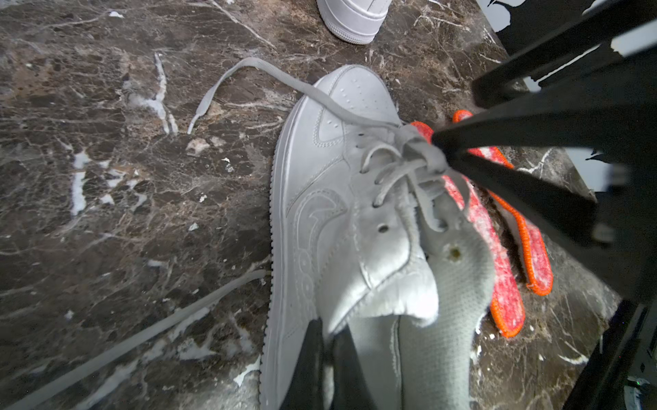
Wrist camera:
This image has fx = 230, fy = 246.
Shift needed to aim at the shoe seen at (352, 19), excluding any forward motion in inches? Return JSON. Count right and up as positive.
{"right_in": 1.3, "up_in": 5.5}
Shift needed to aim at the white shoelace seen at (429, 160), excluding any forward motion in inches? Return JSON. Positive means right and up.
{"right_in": 1.8, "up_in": 2.3}
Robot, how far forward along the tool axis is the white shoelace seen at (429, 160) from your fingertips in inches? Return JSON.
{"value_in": 1.2}
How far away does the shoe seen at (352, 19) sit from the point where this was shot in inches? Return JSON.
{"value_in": 10.1}
